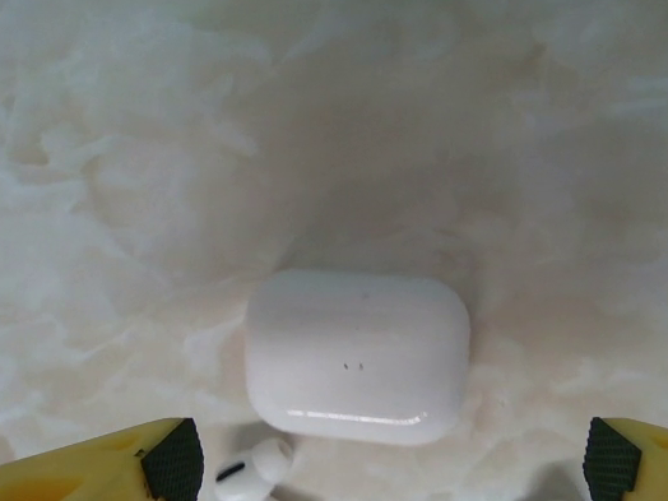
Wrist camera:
how far in front of the tool tip is the white charging case located at 358,356, along the approach
Give it in meters. Roughly is fine. Tell me briefly.
Still 0.03 meters.
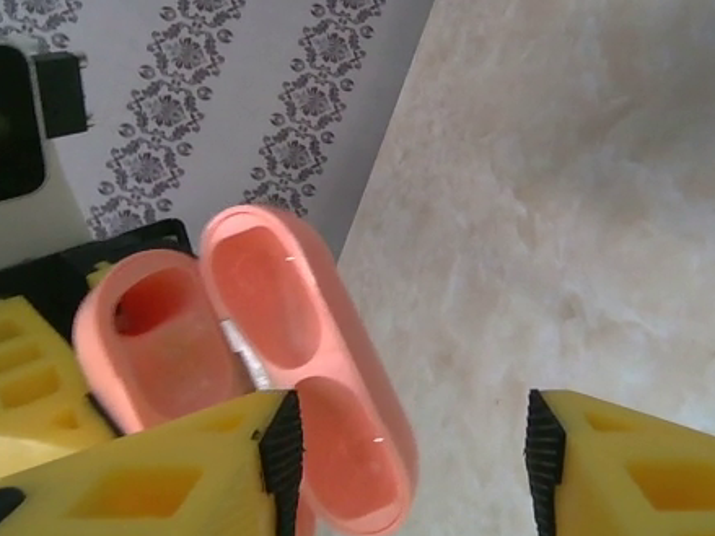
how far in front of the tool tip is the salmon-pink charging case located at 269,269, along the approach
Give it in meters. Roughly is fine. Tell me briefly.
Still 0.03 meters.
